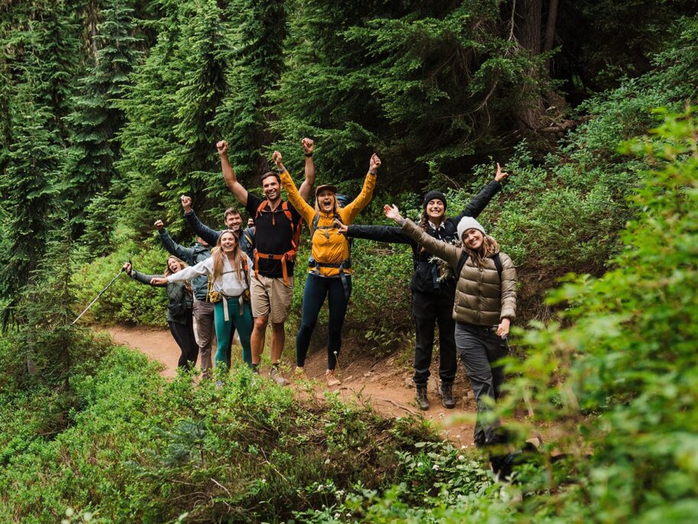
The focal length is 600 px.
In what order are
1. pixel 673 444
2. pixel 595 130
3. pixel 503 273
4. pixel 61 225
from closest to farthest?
pixel 673 444
pixel 503 273
pixel 595 130
pixel 61 225

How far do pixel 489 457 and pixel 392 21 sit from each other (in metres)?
6.76

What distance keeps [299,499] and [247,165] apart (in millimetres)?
10005

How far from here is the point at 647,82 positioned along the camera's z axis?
9.82m

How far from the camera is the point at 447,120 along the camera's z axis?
34.2 feet

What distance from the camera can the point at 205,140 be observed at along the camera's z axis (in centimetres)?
1578

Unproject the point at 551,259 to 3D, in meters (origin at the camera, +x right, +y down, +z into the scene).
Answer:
(2.48, -0.03, 7.39)

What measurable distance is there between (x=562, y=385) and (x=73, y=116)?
992 inches

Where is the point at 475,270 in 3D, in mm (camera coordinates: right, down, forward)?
(1164, 78, 5548)

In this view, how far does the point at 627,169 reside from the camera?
27.3 ft

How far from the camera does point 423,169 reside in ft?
36.4

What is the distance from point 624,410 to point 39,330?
35.6 ft

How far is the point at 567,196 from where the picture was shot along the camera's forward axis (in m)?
7.73

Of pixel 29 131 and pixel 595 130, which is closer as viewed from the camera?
pixel 595 130

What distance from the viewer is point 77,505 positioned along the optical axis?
7.11 meters

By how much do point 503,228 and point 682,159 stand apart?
231 cm

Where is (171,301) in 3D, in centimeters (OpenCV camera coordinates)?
(-265, 59, 893)

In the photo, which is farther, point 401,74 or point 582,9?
point 582,9

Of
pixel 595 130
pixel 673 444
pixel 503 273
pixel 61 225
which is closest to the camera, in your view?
pixel 673 444

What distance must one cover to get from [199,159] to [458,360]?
34.8 feet

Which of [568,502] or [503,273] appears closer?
[568,502]

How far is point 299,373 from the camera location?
24.1 ft

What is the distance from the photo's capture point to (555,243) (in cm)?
752
